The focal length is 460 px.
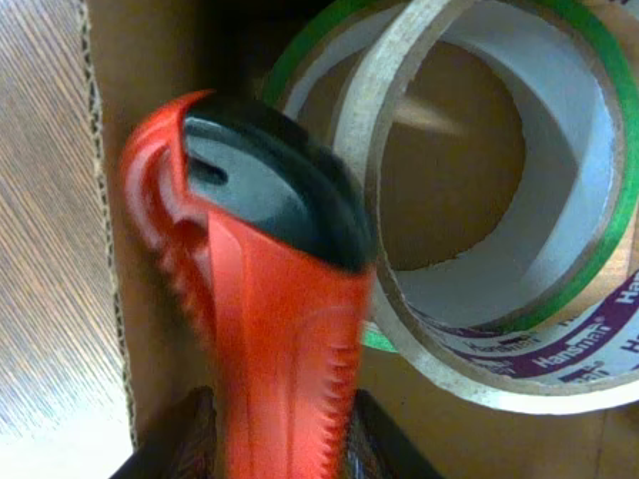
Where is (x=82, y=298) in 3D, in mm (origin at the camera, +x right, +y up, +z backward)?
(-94, -23, -175)

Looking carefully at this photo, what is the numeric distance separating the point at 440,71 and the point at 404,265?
6.6cm

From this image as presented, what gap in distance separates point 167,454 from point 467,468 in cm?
16.0

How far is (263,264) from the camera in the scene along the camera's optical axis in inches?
2.65

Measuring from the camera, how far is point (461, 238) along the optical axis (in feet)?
0.542

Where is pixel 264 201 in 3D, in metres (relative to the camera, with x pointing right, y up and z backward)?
(-0.008, 0.005, -0.065)

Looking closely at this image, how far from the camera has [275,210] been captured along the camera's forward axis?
0.065 metres

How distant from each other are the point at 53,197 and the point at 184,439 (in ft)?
0.436

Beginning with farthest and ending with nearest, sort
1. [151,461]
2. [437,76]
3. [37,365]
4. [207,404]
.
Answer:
[37,365], [437,76], [207,404], [151,461]

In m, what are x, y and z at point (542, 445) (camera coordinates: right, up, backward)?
(0.085, -0.079, -0.184)

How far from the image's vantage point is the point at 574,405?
0.097m

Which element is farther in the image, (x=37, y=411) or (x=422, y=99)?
(x=37, y=411)

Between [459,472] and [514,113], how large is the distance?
138 mm

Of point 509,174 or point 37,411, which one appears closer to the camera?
point 509,174

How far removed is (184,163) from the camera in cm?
6.5

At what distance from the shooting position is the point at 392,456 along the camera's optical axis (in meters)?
0.066

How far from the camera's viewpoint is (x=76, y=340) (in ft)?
0.589

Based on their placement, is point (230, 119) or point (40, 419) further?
point (40, 419)

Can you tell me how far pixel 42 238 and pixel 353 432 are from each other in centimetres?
14.6

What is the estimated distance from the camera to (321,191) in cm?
6.5

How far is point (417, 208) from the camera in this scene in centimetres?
16.4

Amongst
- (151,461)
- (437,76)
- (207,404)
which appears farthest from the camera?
(437,76)
